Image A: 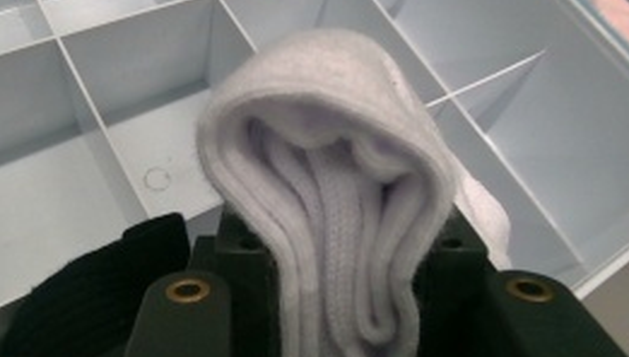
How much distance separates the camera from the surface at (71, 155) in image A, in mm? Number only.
210

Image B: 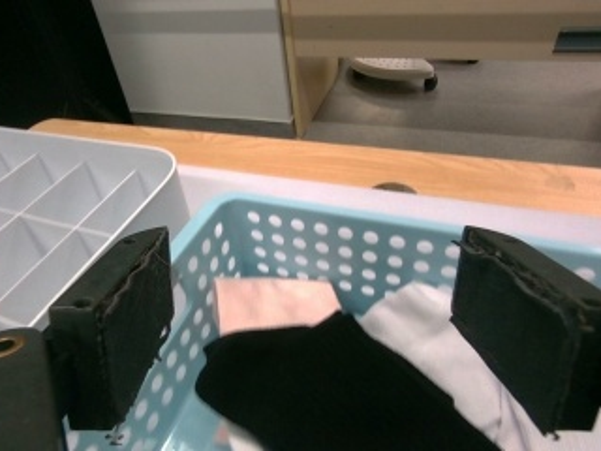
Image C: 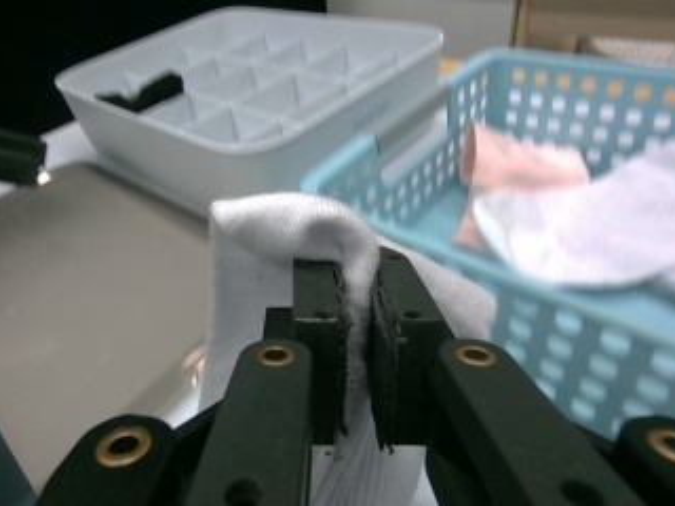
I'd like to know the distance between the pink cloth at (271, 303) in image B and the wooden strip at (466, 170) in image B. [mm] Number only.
269

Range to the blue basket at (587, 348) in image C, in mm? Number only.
168

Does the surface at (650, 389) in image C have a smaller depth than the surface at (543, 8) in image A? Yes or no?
Yes

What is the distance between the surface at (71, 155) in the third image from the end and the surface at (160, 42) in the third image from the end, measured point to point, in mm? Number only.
60

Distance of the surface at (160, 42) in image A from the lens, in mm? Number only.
204

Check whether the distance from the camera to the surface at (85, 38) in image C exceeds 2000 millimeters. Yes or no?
No

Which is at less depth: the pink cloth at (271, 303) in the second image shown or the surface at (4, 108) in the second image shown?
pink cloth at (271, 303) in the second image shown

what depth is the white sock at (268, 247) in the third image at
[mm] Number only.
96

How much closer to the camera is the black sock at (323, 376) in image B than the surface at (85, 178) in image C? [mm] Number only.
231

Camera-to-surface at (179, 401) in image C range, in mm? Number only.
234

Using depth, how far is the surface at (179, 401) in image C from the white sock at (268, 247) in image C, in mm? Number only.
173

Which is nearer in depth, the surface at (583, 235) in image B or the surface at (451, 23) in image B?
surface at (583, 235) in image B

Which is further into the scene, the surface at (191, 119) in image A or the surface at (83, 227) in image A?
surface at (191, 119) in image A

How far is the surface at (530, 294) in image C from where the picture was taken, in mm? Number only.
166

